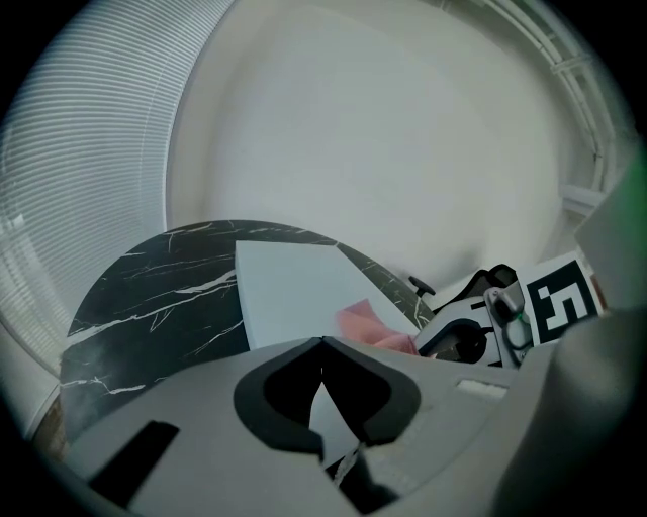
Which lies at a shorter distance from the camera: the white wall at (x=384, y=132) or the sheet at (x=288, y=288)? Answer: sheet
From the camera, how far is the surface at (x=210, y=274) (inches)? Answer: 10
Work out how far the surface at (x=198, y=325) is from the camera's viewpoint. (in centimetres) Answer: 16
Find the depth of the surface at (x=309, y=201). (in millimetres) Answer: 836
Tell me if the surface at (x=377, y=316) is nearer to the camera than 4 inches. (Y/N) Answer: N
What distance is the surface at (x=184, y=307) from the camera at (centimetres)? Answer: 17
